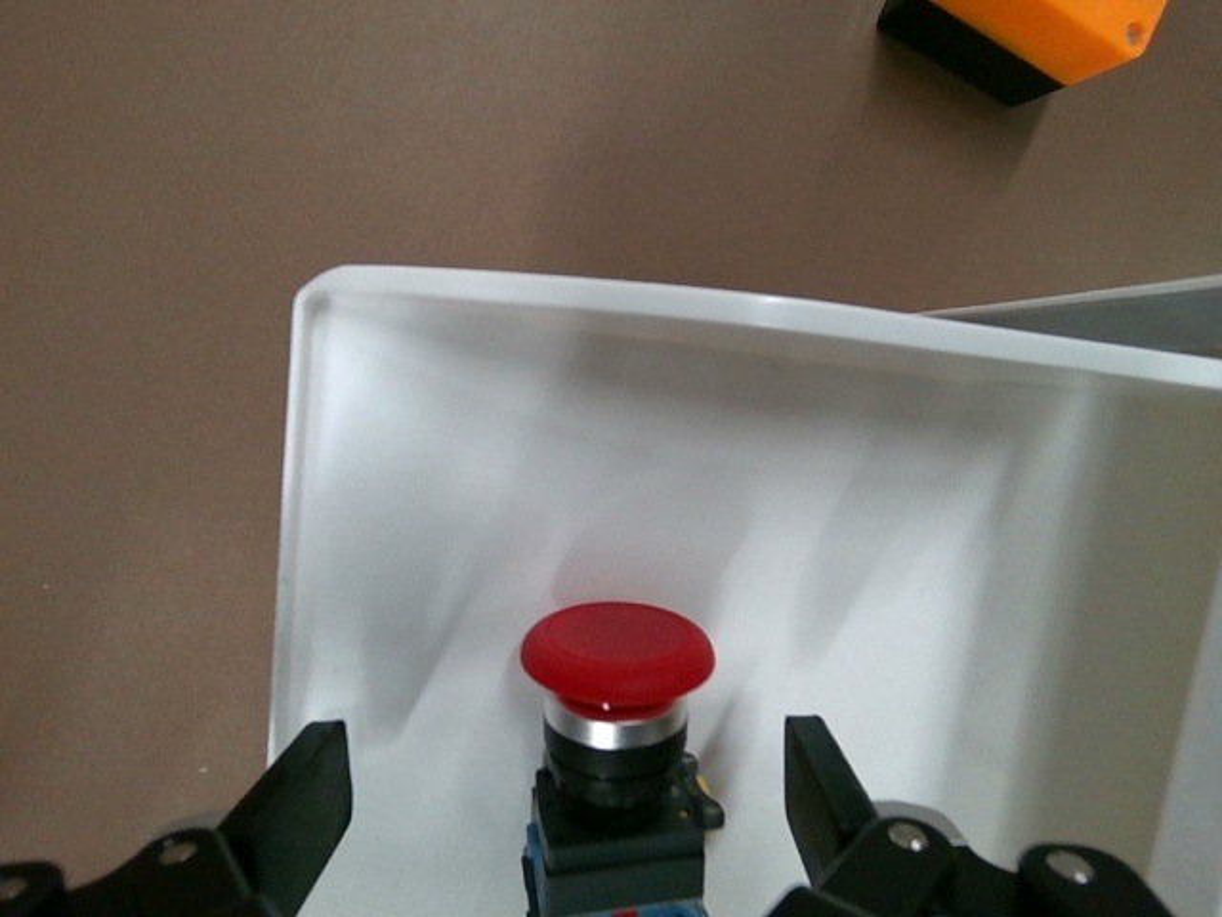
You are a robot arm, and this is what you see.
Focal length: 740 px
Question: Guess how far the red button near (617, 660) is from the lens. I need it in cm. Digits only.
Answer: 14.6

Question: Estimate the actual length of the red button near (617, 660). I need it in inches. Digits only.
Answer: 1.5

